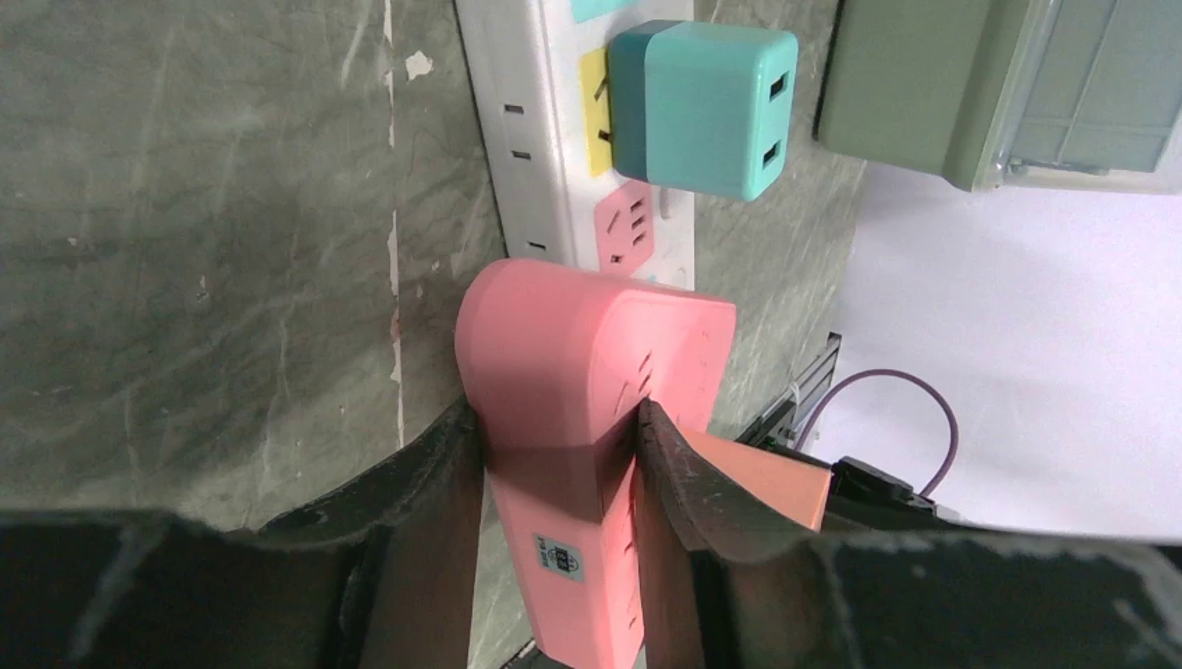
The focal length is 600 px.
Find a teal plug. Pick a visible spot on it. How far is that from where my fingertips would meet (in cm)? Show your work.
Where the fingertips would meet: pixel (564, 409), depth ≈ 14.9 cm
Teal plug: pixel (700, 75), depth ≈ 15.0 cm
Ahead = object depth - fingertip depth = 15.0 - 14.9 = 0.1 cm
Right of the fingertips ≈ 3.4 cm
Down from the fingertips ≈ -8.3 cm
Total distance = √(ahead² + right² + down²) = √(0.1² + 3.4² + (-8.3)²) = 9.0 cm
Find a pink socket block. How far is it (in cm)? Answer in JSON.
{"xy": [576, 340], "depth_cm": 11.0}
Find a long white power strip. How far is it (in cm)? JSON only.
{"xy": [588, 219], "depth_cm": 18.1}
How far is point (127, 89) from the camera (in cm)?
10.6
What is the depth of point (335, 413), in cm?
16.3
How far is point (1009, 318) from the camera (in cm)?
63.5
